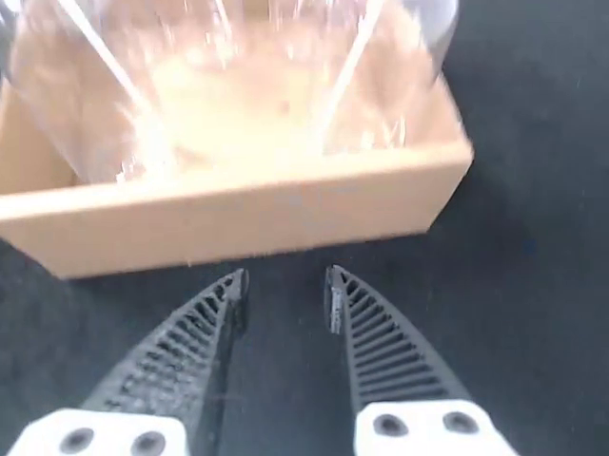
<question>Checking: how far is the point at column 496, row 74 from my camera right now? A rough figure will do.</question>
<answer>9 inches</answer>
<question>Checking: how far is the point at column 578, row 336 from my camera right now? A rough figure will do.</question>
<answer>7 inches</answer>
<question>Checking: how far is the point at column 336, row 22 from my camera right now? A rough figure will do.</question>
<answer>9 inches</answer>
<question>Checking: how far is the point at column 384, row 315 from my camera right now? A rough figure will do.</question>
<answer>4 inches</answer>
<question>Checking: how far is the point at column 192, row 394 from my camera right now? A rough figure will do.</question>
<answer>3 inches</answer>
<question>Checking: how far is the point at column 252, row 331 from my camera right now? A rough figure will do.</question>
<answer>7 inches</answer>
